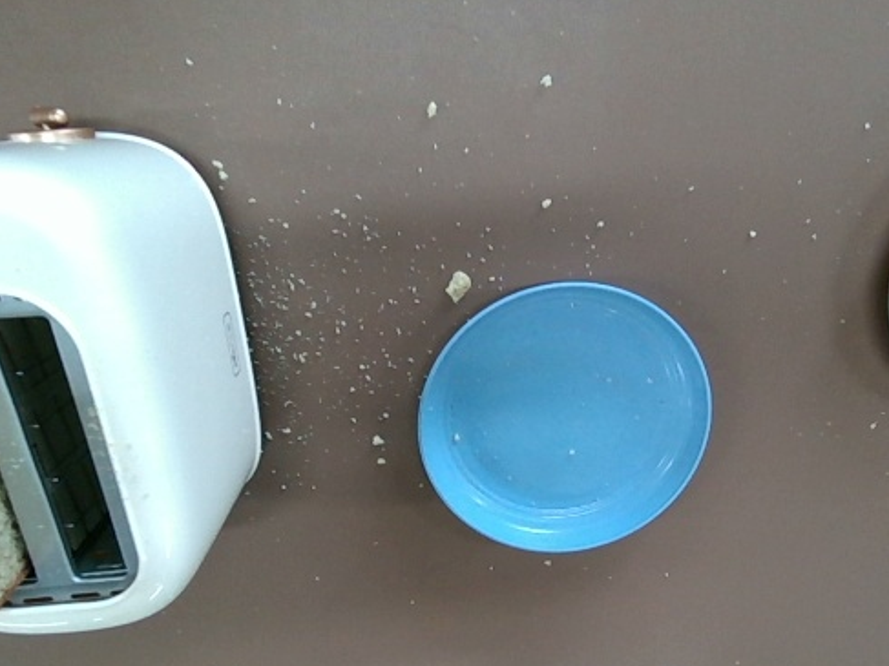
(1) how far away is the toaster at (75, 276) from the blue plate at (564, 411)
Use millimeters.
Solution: about 305 mm
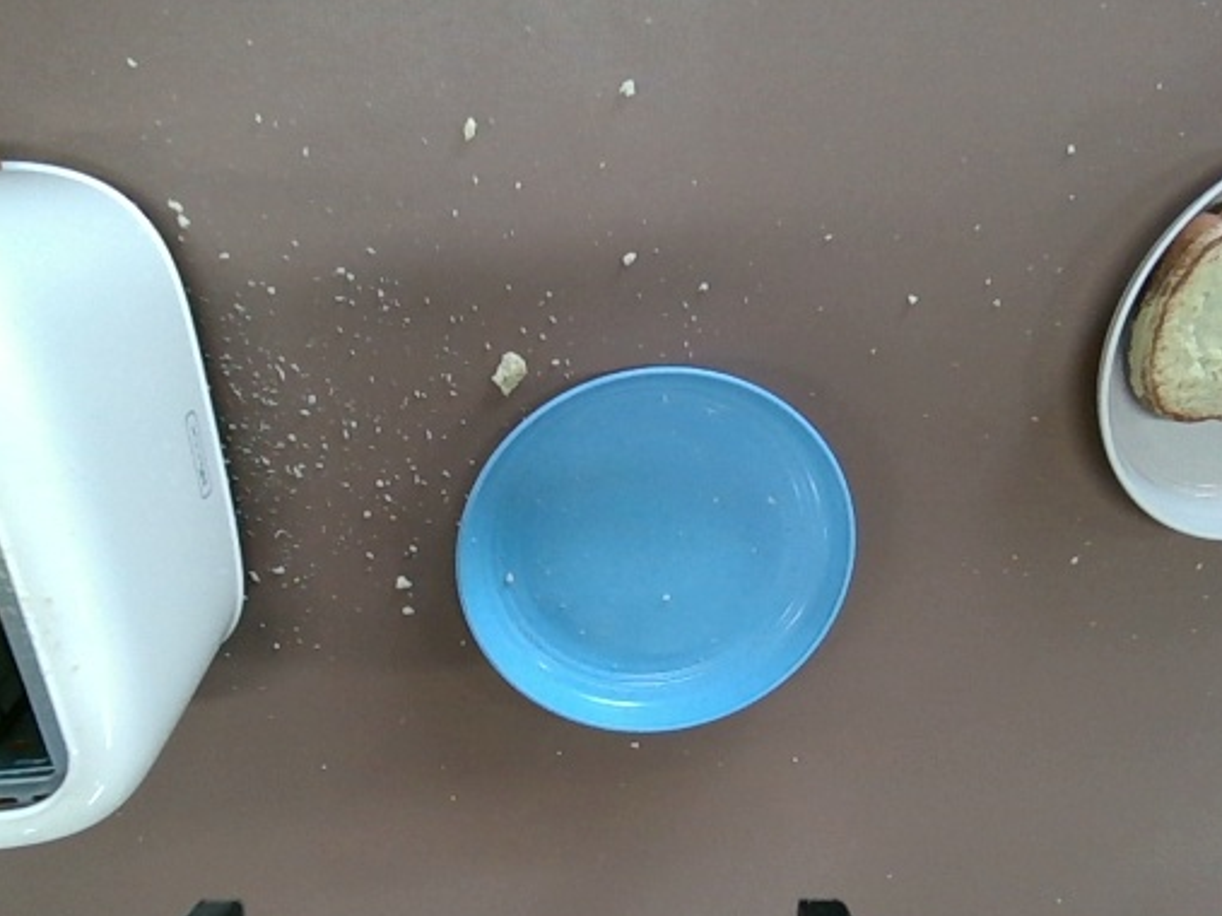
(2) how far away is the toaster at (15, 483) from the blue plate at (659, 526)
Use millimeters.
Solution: about 285 mm
